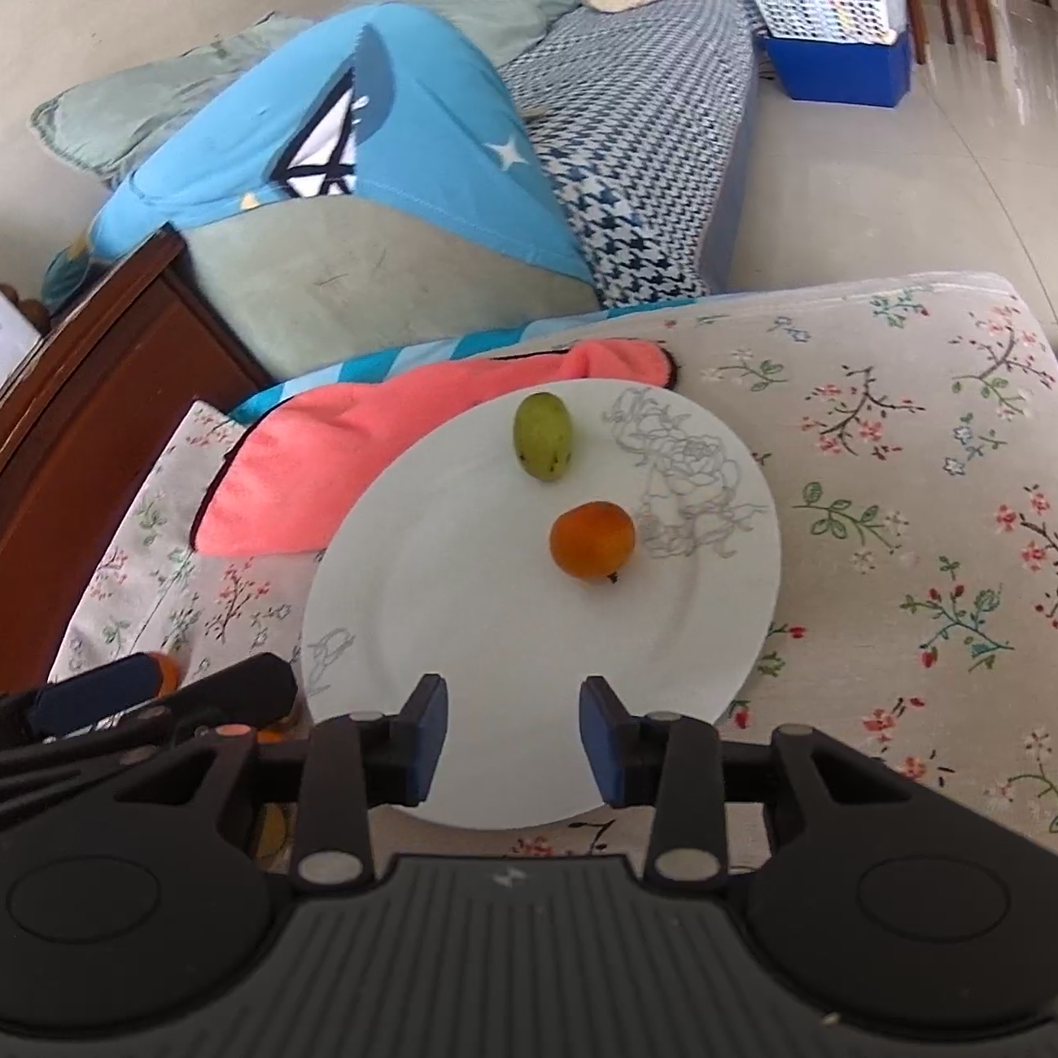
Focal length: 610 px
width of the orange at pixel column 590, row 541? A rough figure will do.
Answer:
3 cm
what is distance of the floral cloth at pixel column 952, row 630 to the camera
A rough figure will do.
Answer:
16 cm
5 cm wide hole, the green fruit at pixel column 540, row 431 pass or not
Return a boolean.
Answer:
true
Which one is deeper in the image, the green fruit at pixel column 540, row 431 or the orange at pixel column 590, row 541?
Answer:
the green fruit
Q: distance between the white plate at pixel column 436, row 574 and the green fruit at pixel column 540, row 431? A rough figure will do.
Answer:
8 cm
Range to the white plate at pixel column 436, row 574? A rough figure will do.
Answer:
27 cm
